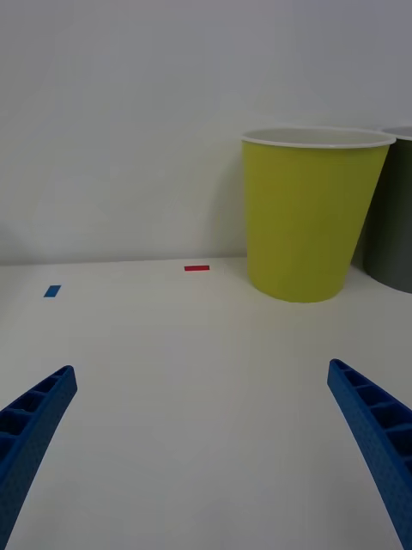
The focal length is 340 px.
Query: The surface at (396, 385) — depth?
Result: 364 millimetres
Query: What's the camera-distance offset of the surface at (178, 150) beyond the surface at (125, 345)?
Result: 133 millimetres
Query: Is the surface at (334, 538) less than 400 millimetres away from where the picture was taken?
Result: Yes
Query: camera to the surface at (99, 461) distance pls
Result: 289 millimetres
